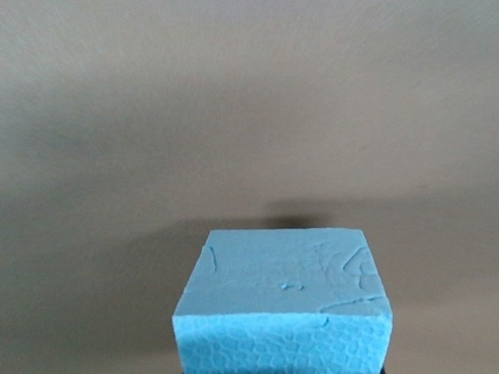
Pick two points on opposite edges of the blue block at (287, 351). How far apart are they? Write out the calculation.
Physical span ≈ 5.9 cm
Edges: (180, 353), (386, 350)
Span in pixels = √((386 − 180)² + (353 − 350)²) = 206 px
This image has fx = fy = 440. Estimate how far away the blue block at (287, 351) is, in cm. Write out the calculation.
Depth = focal length × physical span / span in pixels = 440 × 5.9 / 206 = 12.6 cm
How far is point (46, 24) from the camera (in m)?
0.168
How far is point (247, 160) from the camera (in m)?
0.193
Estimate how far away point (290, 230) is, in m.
0.167
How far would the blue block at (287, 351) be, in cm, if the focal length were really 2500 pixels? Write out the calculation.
Depth = focal length × physical span / span in pixels = 2500 × 5.9 / 206 = 71.6 cm
